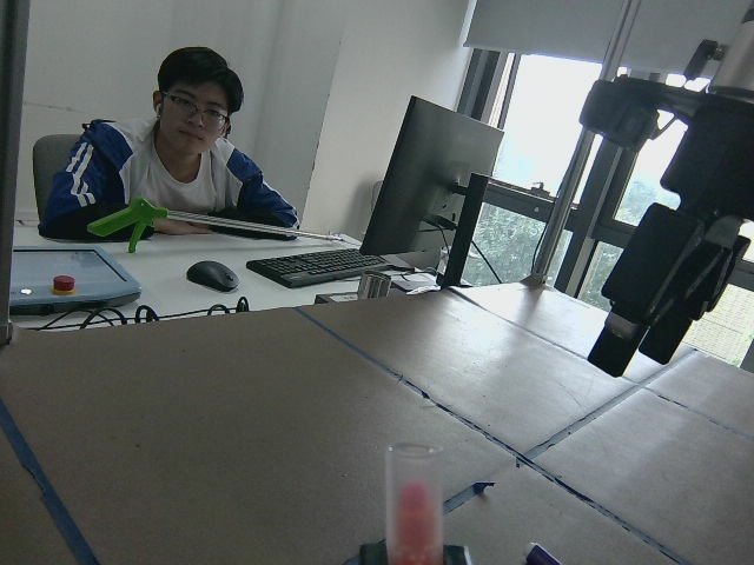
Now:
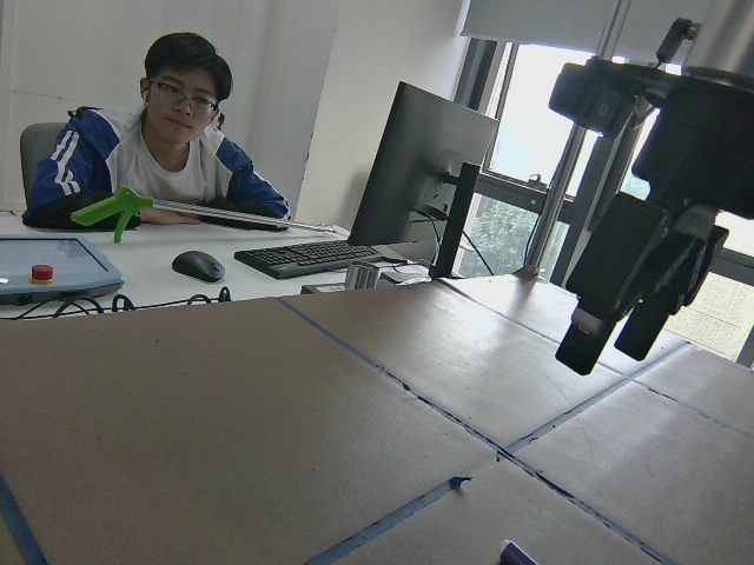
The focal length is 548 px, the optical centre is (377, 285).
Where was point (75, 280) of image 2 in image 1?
[95, 291]
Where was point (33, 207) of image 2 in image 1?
[50, 218]
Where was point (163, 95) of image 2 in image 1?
[176, 108]
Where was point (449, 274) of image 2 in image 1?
[458, 283]
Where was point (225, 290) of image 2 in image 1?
[243, 300]
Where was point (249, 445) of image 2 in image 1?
[279, 452]
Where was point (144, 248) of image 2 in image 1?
[158, 258]
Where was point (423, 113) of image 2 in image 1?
[433, 126]
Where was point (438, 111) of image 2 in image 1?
[448, 123]
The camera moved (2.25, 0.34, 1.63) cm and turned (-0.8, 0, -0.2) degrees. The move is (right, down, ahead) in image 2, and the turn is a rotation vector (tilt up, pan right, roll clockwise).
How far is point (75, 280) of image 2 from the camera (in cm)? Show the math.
In image 1: (95, 291)
Lens distortion: small
With the camera's turn undone = (95, 291) rotated by (0.8, 0, 0.2) degrees = (95, 282)
Shift in x = 95 − 75 = 20 px
Pixels from centre = 95 − 377 = -282 px
Depth = (focal length × move right − pixels from centre × move ahead) ÷ shift = (548 × 2.25 − (-282) × 1.63) ÷ 20 = (1233 − (-459.66)) ÷ 20 = 1692.66 ÷ 20 = 84.6 cm
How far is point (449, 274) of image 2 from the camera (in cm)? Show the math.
In image 1: (458, 283)
Lens distortion: small
With the camera's turn undone = (458, 283) rotated by (0.8, 0, 0.2) degrees = (458, 276)
Shift in x = 458 − 449 = 9 px, too small to triangulate
Depth ≈ 127.1 cm
